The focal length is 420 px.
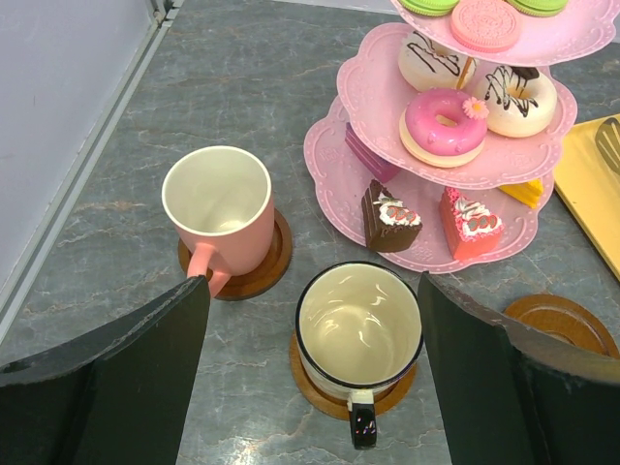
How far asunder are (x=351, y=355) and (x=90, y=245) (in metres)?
0.276

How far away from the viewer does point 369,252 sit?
0.415 m

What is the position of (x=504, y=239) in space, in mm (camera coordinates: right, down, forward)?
(191, 7, 406)

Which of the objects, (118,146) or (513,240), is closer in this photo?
(513,240)

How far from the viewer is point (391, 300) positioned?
324mm

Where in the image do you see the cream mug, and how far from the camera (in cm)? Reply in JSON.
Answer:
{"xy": [358, 329], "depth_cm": 36.5}

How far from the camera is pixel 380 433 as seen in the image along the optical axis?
0.335m

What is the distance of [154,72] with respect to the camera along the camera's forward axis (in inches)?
21.35

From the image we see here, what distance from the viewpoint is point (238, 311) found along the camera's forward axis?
385 mm

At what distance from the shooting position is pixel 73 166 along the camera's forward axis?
522mm

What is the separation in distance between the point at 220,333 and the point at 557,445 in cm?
33.7

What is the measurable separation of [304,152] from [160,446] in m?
0.369

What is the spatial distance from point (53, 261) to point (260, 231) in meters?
0.226

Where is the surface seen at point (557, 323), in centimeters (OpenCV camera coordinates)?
(22.4, 8.2, 37.2)

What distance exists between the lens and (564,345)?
3.34 inches

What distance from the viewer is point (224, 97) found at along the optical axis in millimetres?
518

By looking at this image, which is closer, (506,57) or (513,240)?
(506,57)

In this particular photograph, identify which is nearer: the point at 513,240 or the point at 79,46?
the point at 513,240
